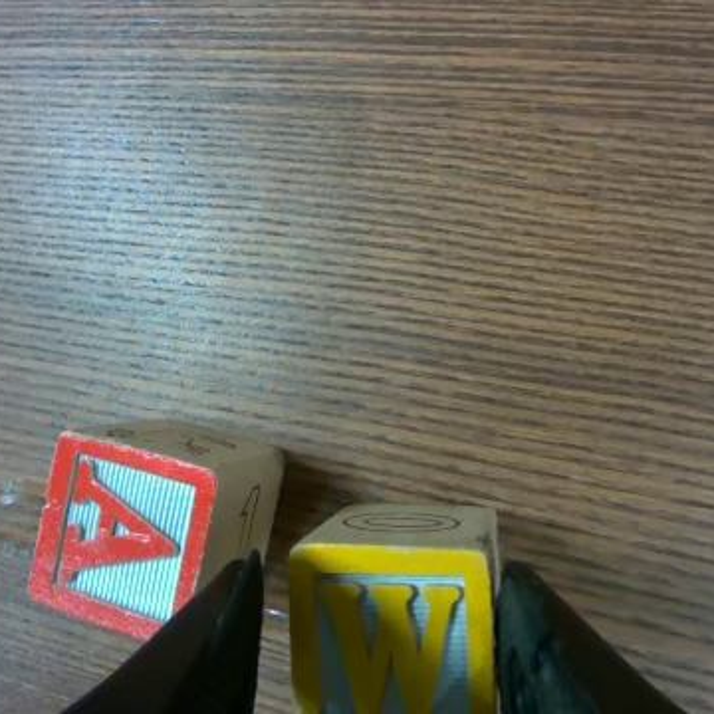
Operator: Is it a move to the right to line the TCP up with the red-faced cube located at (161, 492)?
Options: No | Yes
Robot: No
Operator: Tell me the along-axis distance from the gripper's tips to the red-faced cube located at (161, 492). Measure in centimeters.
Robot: 1.1 cm.
